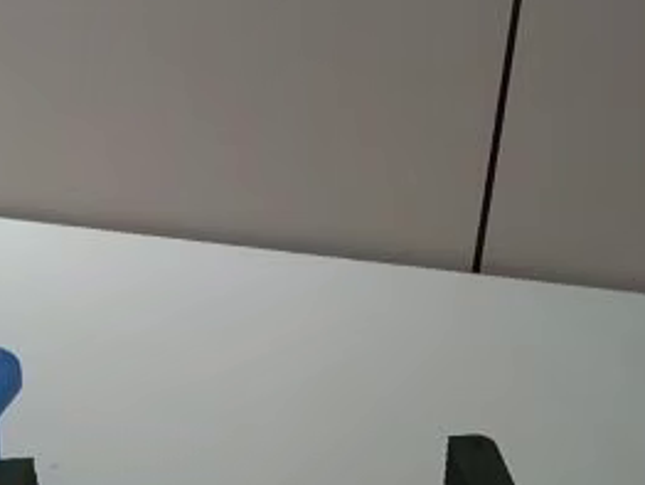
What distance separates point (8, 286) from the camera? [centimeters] 50.1 cm
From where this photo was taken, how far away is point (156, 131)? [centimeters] 54.5 cm
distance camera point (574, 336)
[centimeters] 49.8 cm
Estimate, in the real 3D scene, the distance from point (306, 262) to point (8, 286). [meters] 0.164 m
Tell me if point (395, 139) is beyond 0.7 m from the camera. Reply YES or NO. NO
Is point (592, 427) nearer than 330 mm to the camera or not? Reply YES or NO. NO
